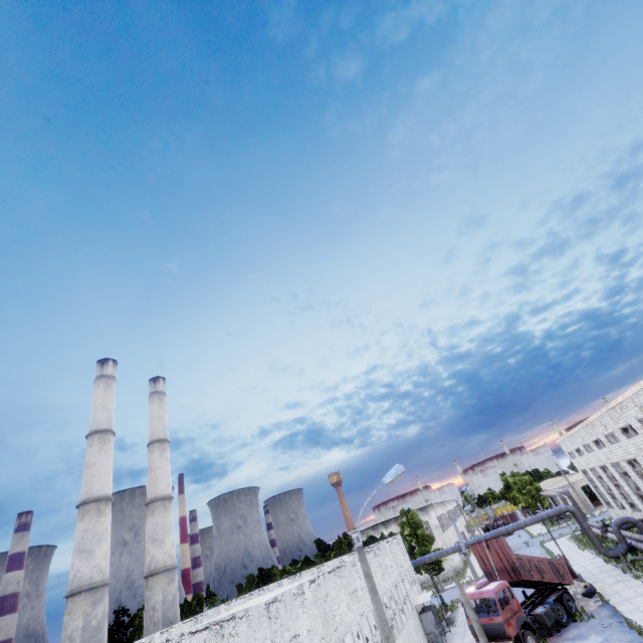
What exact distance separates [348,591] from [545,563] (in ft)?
51.8

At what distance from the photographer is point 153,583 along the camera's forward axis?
29.1 m

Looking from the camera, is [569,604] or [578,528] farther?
[578,528]

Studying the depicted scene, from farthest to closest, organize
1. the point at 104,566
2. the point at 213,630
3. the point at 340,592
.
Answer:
the point at 104,566
the point at 340,592
the point at 213,630

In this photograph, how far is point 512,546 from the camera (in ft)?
182

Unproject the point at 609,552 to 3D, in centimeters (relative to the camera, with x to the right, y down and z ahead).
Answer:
(2524, 2022, 2819)

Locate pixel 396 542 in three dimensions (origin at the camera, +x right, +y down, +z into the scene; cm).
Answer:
(746, 2197, 3203)

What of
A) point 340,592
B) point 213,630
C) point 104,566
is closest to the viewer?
point 213,630

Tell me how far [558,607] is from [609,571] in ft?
36.4

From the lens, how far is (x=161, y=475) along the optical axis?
114 ft

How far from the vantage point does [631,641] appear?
17516 millimetres

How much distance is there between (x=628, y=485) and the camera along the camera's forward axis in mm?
34406

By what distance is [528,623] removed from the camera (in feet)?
66.4

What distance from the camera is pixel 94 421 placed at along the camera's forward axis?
31688mm

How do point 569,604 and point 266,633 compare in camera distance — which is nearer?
point 266,633

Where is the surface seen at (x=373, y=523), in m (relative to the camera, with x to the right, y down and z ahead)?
(8.85, 34.63, 55.00)

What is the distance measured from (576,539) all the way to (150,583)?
50.4 meters

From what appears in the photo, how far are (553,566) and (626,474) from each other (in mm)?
19595

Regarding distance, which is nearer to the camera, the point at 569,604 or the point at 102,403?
the point at 569,604

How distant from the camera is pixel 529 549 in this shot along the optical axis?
4838 centimetres

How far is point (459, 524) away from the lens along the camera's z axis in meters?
77.8

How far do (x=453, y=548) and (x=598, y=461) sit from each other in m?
21.6

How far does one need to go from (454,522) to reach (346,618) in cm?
2238
